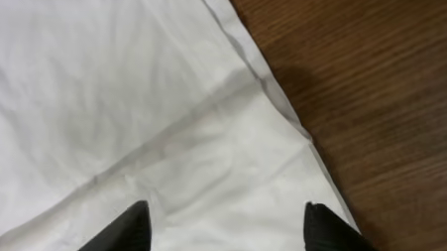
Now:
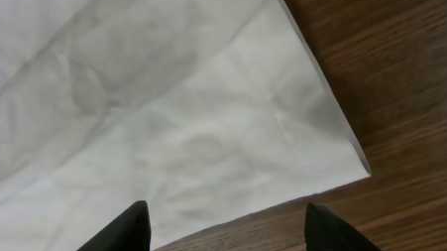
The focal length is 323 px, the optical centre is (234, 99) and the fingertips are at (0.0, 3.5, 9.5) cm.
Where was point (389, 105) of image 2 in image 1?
[405, 238]
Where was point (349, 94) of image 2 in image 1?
[369, 225]
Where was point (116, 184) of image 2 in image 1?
out of view
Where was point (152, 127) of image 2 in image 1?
[196, 241]
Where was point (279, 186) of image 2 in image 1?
out of view
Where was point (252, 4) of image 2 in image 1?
[290, 154]
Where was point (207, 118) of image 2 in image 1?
[246, 236]
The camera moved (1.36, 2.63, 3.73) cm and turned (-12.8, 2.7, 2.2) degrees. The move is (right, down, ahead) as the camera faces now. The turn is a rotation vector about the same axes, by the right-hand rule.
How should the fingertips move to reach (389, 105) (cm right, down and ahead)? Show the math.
Match in image 1: (405, 238)
Lens distortion: small
Corrected for the turn = (405, 238) rotated by (12.8, -2.7, -2.2) degrees = (379, 151)
Shift in y = 151 − 105 = 46 px
Pixels from centre = 151 − 99 = 52 px
Depth = (focal length × move down − pixels from centre × move ahead) ÷ shift = (323 × 2.63 − 52 × 3.73) ÷ 46 = (849.49 − 193.96) ÷ 46 = 655.53 ÷ 46 = 14.3 cm
Right of the camera = (x − centre x) × depth ÷ focal length = (389 − 234) × 14.3 ÷ 323 = 6.9 cm
Down from the camera = (y − centre y) × depth ÷ focal length = (105 − 99) × 14.3 ÷ 323 = 0.3 cm
Offset = (right, down, depth) − fingertips = (6.9, 0.3, 14.3) − (0.0, 3.5, 9.5) = (6.9, -3.2, 4.8) cm
Between the fingers? no
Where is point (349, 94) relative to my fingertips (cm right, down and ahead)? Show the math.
Match in image 1: (369, 225)
Lens distortion: small
Corrected for the turn = (369, 225) rotated by (12.8, -2.7, -2.2) degrees = (348, 141)
Shift in y = 141 − 94 = 47 px
Pixels from centre = 141 − 99 = 42 px
Depth = (focal length × move down − pixels from centre × move ahead) ÷ shift = (323 × 2.63 − 42 × 3.73) ÷ 47 = (849.49 − 156.66) ÷ 47 = 692.83 ÷ 47 = 14.7 cm
Right of the camera = (x − centre x) × depth ÷ focal length = (349 − 234) × 14.7 ÷ 323 = 5.2 cm
Down from the camera = (y − centre y) × depth ÷ focal length = (94 − 99) × 14.7 ÷ 323 = -0.2 cm
Offset = (right, down, depth) − fingertips = (5.2, -0.2, 14.7) − (0.0, 3.5, 9.5) = (5.2, -3.7, 5.2) cm
Between the fingers? no
